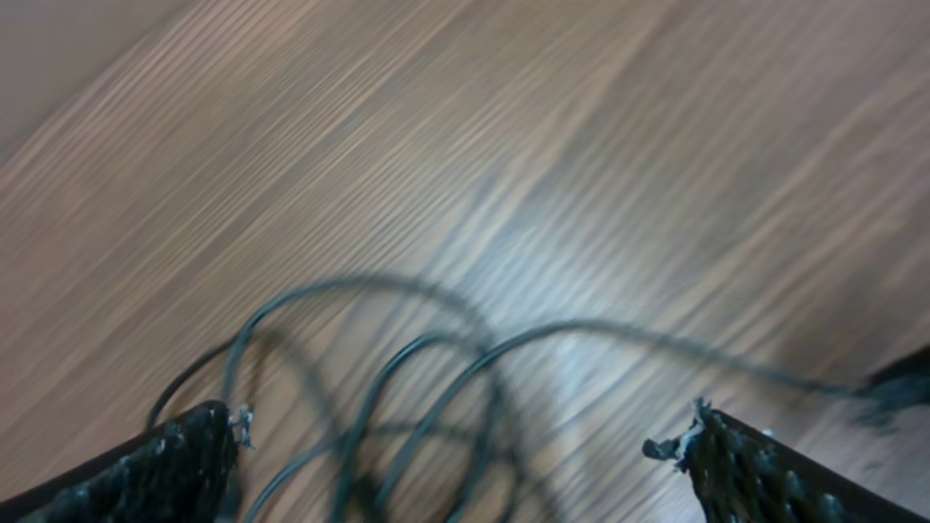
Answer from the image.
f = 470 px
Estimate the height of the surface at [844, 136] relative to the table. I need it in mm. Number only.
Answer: 0
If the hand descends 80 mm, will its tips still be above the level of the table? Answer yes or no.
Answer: Yes.
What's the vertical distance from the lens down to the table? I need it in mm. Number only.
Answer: 252
